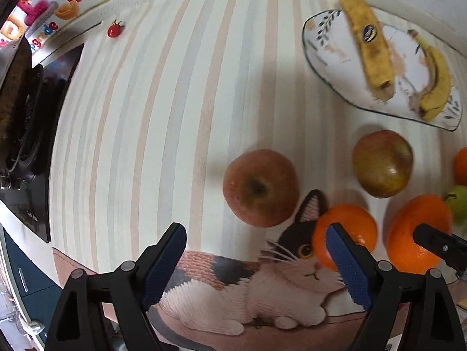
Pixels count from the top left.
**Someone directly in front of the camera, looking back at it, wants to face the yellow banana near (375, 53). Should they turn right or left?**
Left.

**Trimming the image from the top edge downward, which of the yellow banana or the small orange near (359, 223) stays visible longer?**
The small orange.

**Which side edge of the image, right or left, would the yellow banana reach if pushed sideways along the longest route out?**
Left.

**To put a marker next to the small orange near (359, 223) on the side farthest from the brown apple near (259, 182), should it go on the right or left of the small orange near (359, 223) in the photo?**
Right.

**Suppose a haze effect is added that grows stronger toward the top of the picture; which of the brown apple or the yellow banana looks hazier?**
The yellow banana.

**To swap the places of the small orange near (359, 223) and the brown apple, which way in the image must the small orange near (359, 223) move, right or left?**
Left.

